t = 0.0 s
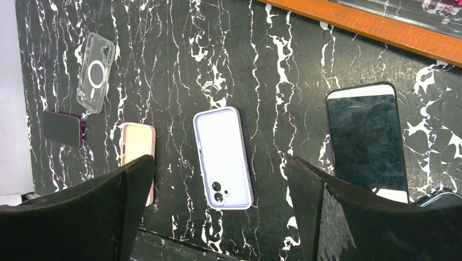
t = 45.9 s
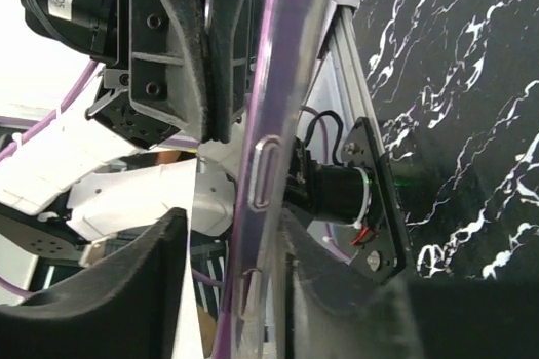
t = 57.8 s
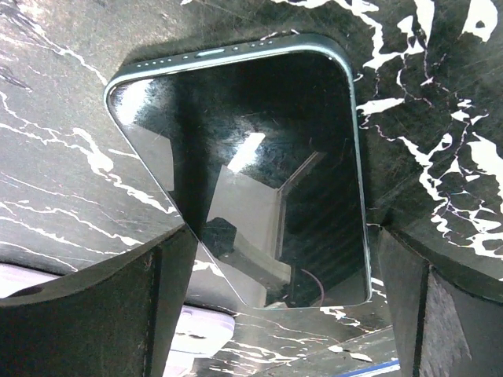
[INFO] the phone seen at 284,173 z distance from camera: 0.11 meters
